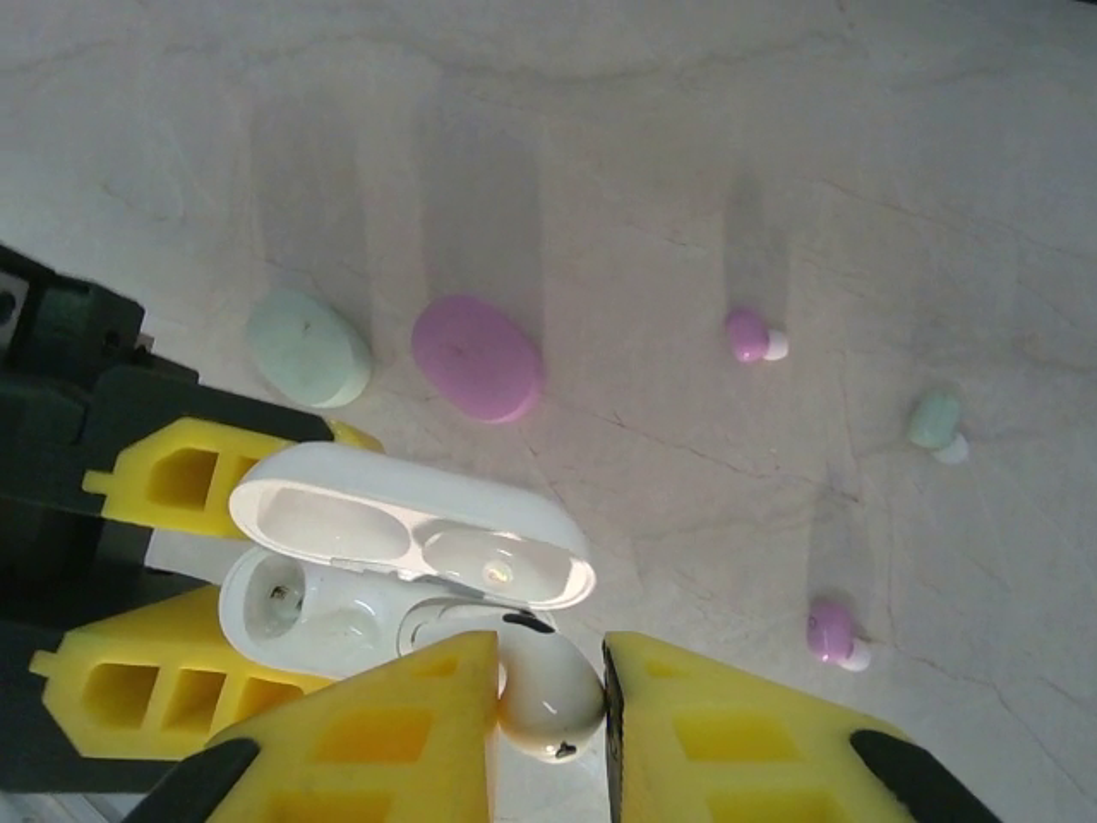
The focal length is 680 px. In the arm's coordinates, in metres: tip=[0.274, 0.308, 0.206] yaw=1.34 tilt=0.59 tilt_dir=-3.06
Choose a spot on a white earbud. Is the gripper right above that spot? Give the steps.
White earbud: pixel (554, 707)
Going straight down, the gripper lands at: (551, 667)
Error right in the picture ≈ 0.001 m
Error up in the picture ≈ -0.004 m
Picture right, in the arm's axes = (cos(yaw), sin(yaw)) = (cos(1.34), sin(1.34)) = (0.229, 0.973)
Picture up, in the arm's axes = (-sin(yaw), cos(yaw)) = (-0.973, 0.229)
Move = error right × picture right + error up × picture up = 0.001 × (0.229, 0.973) + (-0.004) × (-0.973, 0.229) = (0.004, 0.000) m
Target = tip + move = (0.274, 0.308) + (0.004, 0.000) = (0.278, 0.308) m
Distance to move = √(0.004² + 0.000²) = 0.004 m
Lined up (within 0.02 m)? 0.004 < 0.02, so yes
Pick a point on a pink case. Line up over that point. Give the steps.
Pink case: pixel (477, 357)
Going straight down, the gripper lands at: (551, 667)
Error right in the picture ≈ -0.063 m
Error up in the picture ≈ 0.076 m
Picture right, in the arm's axes = (cos(yaw), sin(yaw)) = (cos(1.34), sin(1.34)) = (0.229, 0.973)
Picture up, in the arm's axes = (-sin(yaw), cos(yaw)) = (-0.973, 0.229)
Move = error right × picture right + error up × picture up = -0.063 × (0.229, 0.973) + 0.076 × (-0.973, 0.229) = (-0.088, -0.044) m
Target = tip + move = (0.274, 0.308) + (-0.088, -0.044) = (0.186, 0.264) m
Distance to move = √((-0.088)² + (-0.044)²) = 0.098 m
Already lined up (within 0.02 m)? 0.098 ≥ 0.02, so no
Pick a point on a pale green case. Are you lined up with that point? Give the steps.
Pale green case: pixel (309, 343)
Going straight down, the gripper lands at: (551, 667)
Error right in the picture ≈ -0.140 m
Error up in the picture ≈ 0.086 m
Picture right, in the arm's axes = (cos(yaw), sin(yaw)) = (cos(1.34), sin(1.34)) = (0.229, 0.973)
Picture up, in the arm's axes = (-sin(yaw), cos(yaw)) = (-0.973, 0.229)
Move = error right × picture right + error up × picture up = -0.140 × (0.229, 0.973) + 0.086 × (-0.973, 0.229) = (-0.116, -0.117) m
Target = tip + move = (0.274, 0.308) + (-0.116, -0.117) = (0.158, 0.191) m
Distance to move = √((-0.116)² + (-0.117)²) = 0.165 m
Lined up (within 0.02 m)? 0.165 ≥ 0.02, so no
